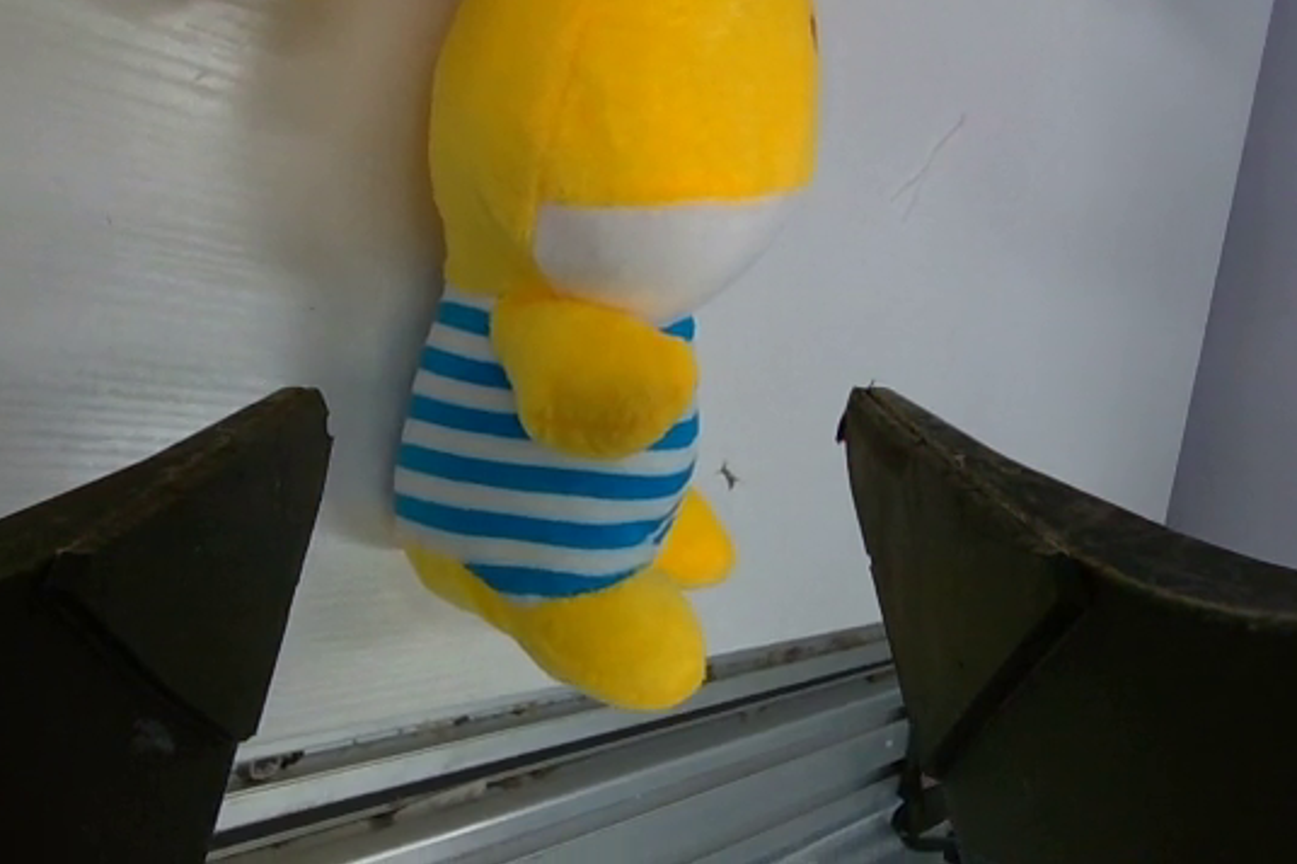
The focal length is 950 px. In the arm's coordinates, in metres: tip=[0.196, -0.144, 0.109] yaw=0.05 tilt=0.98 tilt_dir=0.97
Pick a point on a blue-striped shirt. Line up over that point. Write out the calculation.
Blue-striped shirt: pixel (548, 523)
Spot straight below the gripper: (298, 314)
Offset right in the image ≈ 0.026 m
Offset up in the image ≈ -0.041 m
Image right, in the arm's axes = (cos(yaw), sin(yaw)) = (cos(0.05), sin(0.05)) = (0.999, 0.050)
Image up, in the arm's axes = (-sin(yaw), cos(yaw)) = (-0.050, 0.999)
Move = offset right * image right + offset up * image up = 0.026 * (0.999, 0.050) + (-0.041) * (-0.050, 0.999) = (0.028, -0.040) m
New position = tip + move = (0.196, -0.144) + (0.028, -0.040) = (0.224, -0.184) m
Distance to move = sqrt(0.028^2 + (-0.040)^2) = 0.049 m
Already lined up (within 0.02 m)? 0.049 >= 0.02, so no
